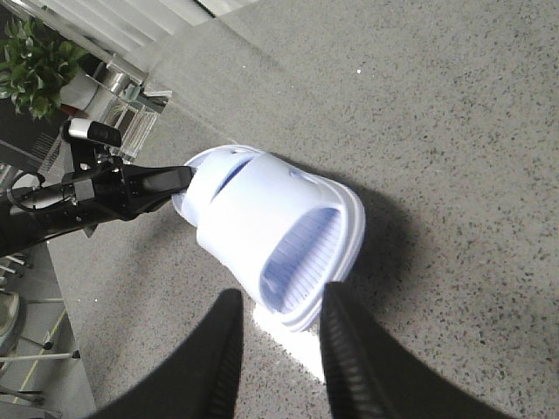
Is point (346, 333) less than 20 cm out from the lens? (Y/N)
Y
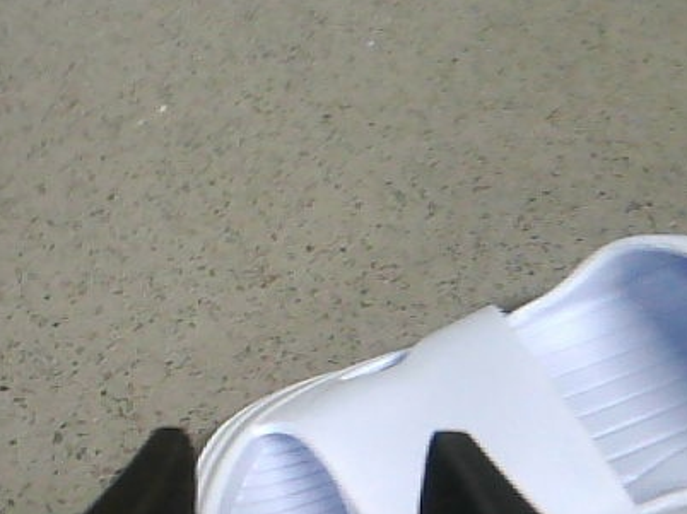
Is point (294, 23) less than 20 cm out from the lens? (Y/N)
N
